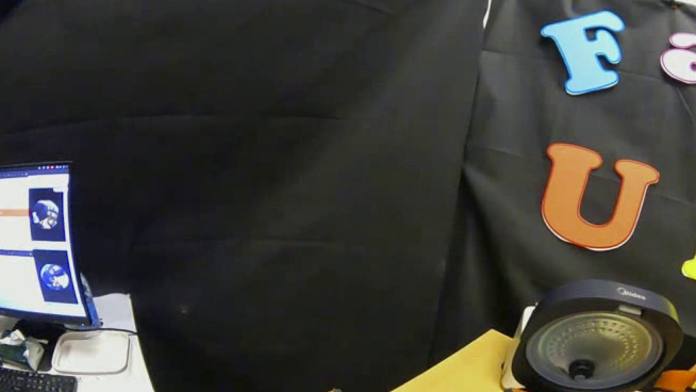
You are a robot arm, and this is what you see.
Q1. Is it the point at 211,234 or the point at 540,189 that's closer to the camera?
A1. The point at 211,234

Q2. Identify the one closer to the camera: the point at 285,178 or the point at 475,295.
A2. The point at 285,178

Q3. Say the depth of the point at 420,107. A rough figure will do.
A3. 0.89 meters

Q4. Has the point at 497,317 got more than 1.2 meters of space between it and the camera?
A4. No

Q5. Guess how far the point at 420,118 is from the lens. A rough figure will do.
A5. 0.90 meters

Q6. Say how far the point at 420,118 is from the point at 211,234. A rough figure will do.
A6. 0.62 meters

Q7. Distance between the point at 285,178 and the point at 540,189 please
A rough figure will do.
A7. 0.68 meters

